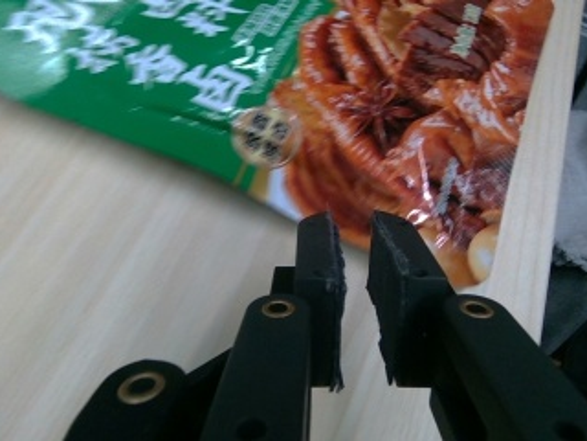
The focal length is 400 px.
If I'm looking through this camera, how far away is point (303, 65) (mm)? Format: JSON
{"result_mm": 166}
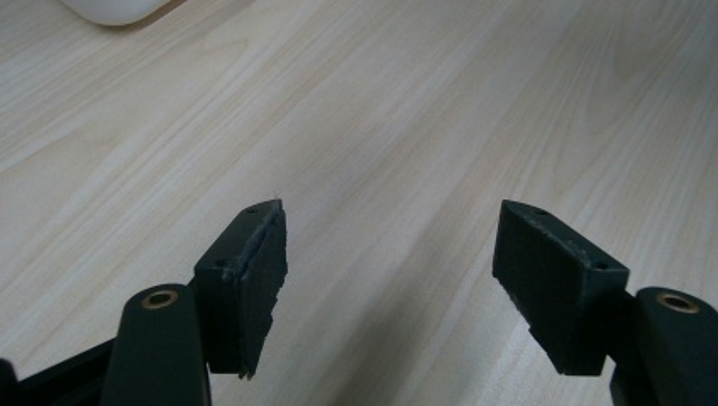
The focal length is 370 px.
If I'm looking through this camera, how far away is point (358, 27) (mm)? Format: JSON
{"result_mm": 197}
